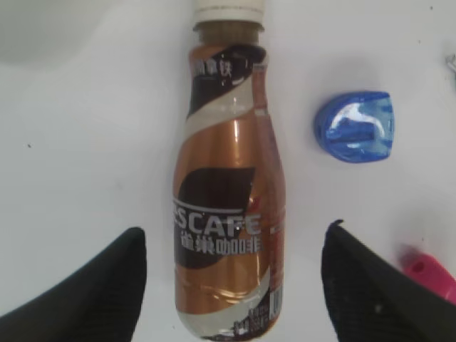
If the pink sharpener were knocked directly away from the bottle at (229, 188), would it slide toward the left or right edge of the picture? right
Where would you grab the pink sharpener, its right or left side, to pull it out toward the nearest side edge of the image? right
